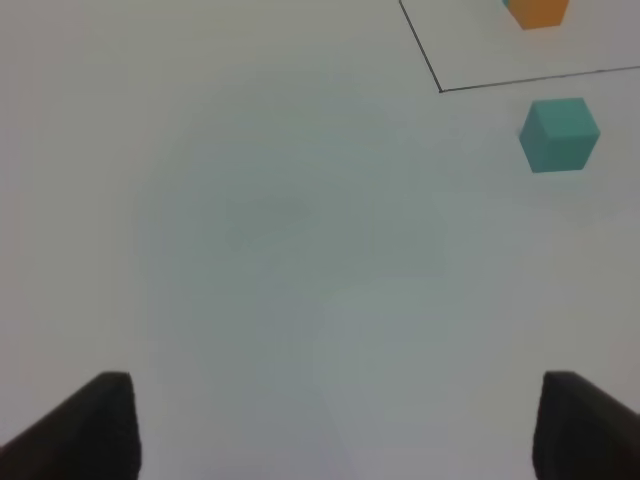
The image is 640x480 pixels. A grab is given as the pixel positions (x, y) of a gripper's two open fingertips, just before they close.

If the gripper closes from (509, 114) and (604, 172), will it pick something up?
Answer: Yes

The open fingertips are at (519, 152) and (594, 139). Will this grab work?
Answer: Yes

